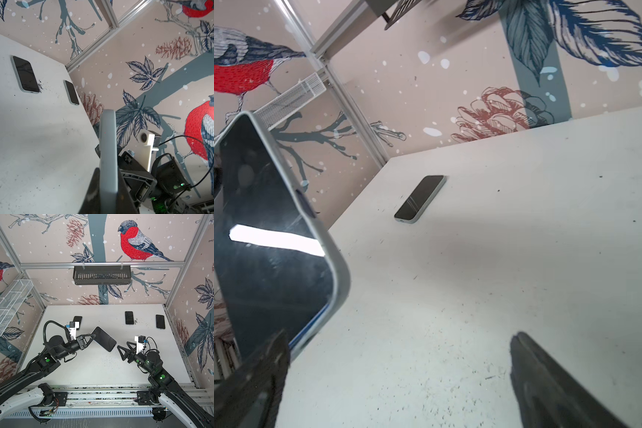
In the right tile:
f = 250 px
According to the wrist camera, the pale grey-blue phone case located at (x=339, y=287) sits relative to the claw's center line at 3 millimetres up.
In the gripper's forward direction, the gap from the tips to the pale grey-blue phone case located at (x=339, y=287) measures 25 millimetres.
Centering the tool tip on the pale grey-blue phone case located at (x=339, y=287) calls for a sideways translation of 26 millimetres to the left.
